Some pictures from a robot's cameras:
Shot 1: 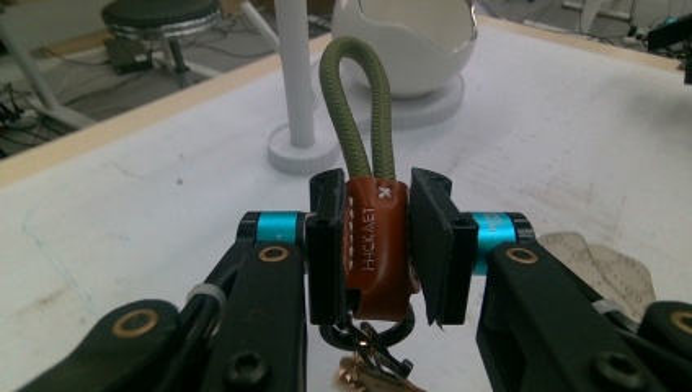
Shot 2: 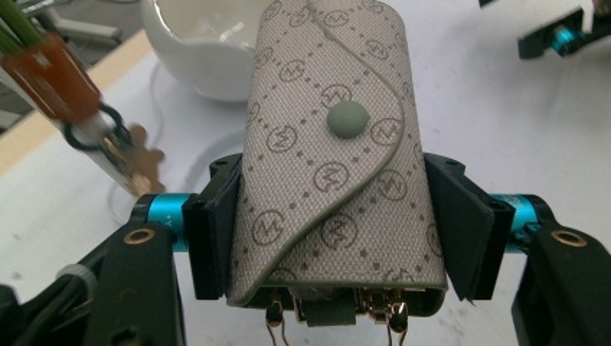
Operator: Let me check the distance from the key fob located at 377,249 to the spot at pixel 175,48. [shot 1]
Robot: 121.1 cm
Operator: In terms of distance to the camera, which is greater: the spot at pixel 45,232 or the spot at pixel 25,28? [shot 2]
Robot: The spot at pixel 45,232
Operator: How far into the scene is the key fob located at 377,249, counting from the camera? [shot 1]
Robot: 9.7 cm
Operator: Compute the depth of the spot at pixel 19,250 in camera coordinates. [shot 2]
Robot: 22.2 cm
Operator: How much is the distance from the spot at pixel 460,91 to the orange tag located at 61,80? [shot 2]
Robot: 29.2 cm
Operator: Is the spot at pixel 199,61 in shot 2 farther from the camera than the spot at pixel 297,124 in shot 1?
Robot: Nope
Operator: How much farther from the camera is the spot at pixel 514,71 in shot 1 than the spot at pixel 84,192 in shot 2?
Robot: 19.5 cm
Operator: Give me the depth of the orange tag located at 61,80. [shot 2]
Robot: 13.1 cm
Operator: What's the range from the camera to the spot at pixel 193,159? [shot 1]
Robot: 29.0 cm
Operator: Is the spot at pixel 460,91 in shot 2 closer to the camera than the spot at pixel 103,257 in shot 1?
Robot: Nope
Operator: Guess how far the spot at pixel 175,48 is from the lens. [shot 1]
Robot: 107.9 cm
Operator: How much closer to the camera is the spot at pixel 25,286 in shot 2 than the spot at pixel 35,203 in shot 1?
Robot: 4.2 cm
